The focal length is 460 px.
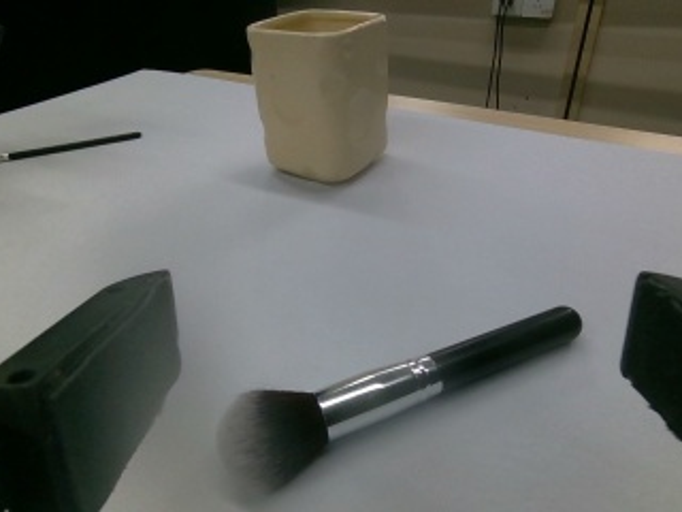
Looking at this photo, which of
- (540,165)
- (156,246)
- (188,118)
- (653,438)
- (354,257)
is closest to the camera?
(653,438)

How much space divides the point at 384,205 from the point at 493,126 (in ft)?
0.587

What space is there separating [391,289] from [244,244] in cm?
10.3

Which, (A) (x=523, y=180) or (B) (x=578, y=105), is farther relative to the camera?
(B) (x=578, y=105)

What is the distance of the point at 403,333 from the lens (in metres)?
0.227

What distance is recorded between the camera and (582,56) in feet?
4.250

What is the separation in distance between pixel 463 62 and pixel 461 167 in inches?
49.54

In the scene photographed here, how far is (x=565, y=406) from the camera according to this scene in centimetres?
18.7

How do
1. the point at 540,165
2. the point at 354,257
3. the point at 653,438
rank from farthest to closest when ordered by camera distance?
the point at 540,165 → the point at 354,257 → the point at 653,438

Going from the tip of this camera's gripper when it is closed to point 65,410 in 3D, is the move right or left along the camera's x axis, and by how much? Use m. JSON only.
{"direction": "left", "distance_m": 0.048}

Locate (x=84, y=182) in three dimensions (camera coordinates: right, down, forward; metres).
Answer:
(-0.212, -0.061, 0.389)

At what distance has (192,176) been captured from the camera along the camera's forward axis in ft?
1.262

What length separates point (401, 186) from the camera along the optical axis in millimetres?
350

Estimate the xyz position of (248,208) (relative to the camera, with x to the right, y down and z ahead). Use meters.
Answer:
(-0.067, -0.035, 0.338)

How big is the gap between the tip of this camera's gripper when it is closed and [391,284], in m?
0.147

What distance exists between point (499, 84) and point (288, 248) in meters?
1.376

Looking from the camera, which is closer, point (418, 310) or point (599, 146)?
point (418, 310)

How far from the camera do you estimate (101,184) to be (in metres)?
0.383

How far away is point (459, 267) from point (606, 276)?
8.0 centimetres

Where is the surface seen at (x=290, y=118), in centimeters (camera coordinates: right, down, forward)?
(-3.5, -9.8, 33.2)

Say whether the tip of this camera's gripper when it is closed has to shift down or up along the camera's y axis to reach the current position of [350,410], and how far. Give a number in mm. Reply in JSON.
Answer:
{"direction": "down", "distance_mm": 52}

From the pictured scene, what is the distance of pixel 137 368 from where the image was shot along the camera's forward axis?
7.6 cm

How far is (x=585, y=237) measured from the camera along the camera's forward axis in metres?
0.281

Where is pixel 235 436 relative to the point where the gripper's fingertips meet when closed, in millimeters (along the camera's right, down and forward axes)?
(-49, 56, 50)

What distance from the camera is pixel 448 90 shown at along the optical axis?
1.535 meters

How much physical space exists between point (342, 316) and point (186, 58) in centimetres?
114.1

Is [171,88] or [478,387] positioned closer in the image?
[478,387]
